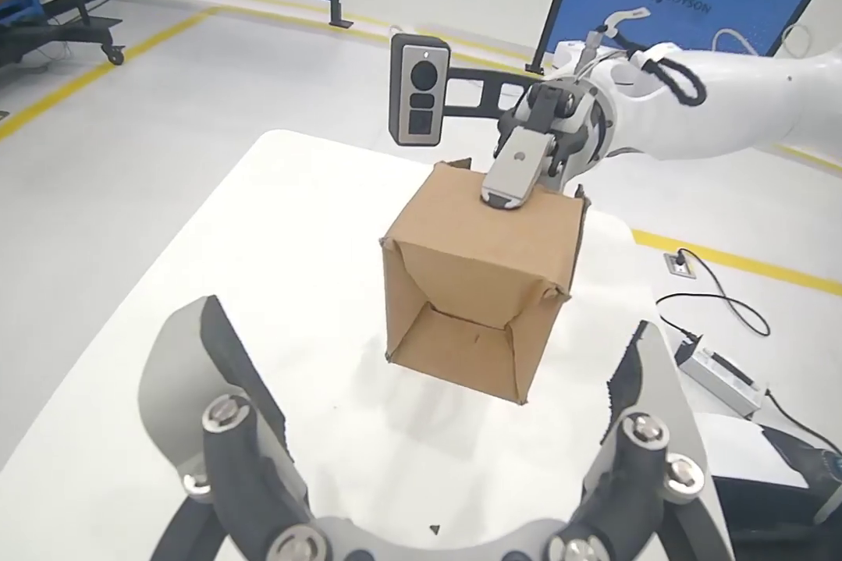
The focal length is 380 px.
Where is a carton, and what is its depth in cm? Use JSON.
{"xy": [478, 256], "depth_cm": 14.7}
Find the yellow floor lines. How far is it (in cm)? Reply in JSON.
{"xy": [65, 91], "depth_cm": 156.0}
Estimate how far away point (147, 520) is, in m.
0.24
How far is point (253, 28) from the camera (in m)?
2.29
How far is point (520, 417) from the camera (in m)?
0.36
